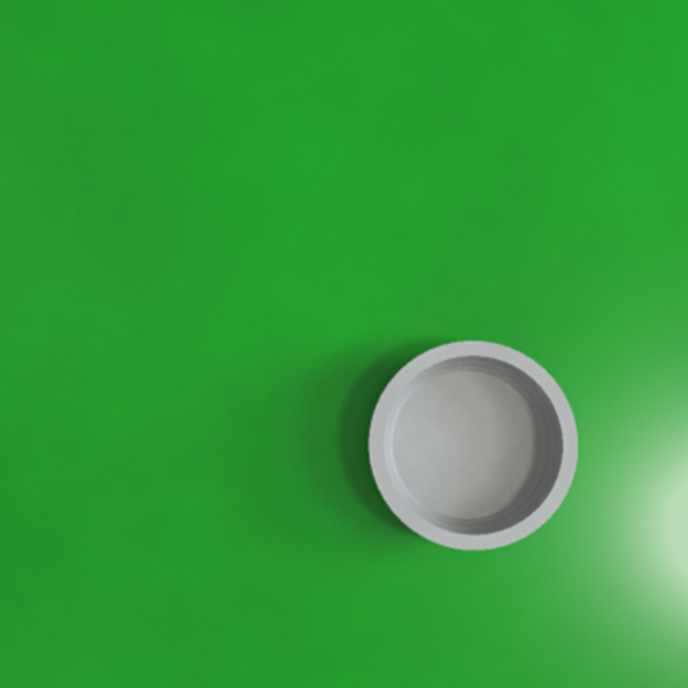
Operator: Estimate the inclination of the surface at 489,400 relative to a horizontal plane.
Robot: 0°.
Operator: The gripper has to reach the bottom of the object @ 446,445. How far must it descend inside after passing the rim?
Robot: 1.4 cm.
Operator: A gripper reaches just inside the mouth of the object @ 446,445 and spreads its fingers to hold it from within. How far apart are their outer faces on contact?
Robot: 4.7 cm.
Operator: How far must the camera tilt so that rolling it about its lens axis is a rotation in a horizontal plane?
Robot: 4°.
